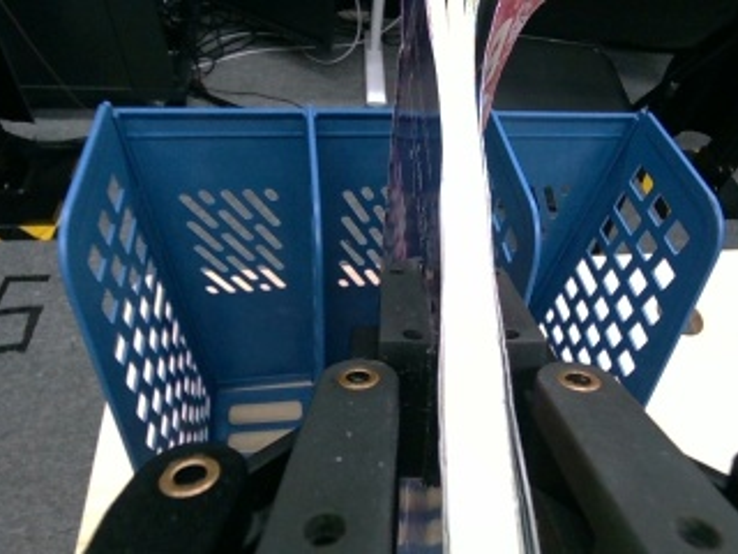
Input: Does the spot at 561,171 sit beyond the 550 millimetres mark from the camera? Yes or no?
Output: no
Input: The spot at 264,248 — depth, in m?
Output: 0.295 metres
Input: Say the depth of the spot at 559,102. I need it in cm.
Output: 112.8 centimetres
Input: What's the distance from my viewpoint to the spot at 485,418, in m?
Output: 0.066 metres
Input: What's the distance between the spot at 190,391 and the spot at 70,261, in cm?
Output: 17.7 centimetres
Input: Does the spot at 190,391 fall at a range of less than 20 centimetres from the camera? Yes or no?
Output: no
